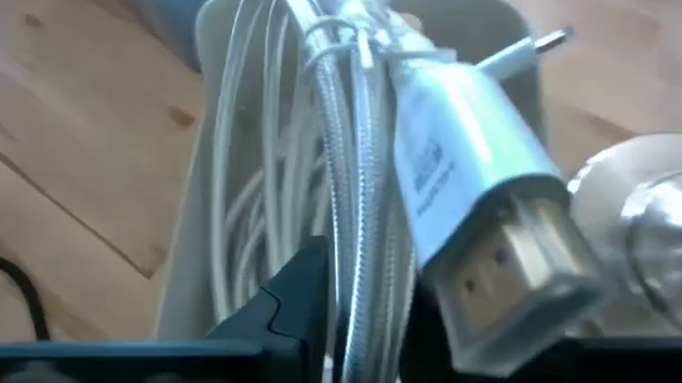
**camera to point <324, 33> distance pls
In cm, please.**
about 8.9 centimeters

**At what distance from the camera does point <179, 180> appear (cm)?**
about 22.9 centimeters

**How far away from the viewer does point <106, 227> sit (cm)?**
about 21.9 centimeters

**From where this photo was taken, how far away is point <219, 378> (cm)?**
about 3.4 centimeters

